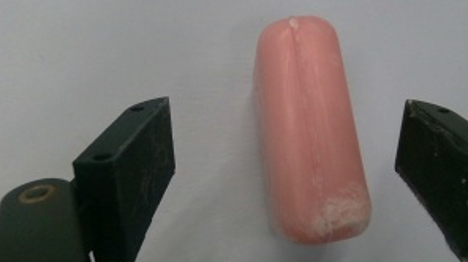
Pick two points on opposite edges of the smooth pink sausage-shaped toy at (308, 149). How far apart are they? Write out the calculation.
Real size ≈ 7.6 cm
Edges: (283, 19), (327, 242)
Apparent size = √((327 - 283)² + (242 - 19)²) = 227 px
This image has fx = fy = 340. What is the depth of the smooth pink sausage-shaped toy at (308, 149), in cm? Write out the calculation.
Depth = focal length × real size / apparent size = 340 × 7.6 / 227 = 11.4 cm
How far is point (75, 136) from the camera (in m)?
0.16
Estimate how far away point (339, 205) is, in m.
0.10
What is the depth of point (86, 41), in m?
0.17
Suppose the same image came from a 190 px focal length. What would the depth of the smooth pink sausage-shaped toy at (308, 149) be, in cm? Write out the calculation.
Depth = focal length × real size / apparent size = 190 × 7.6 / 227 = 6.4 cm
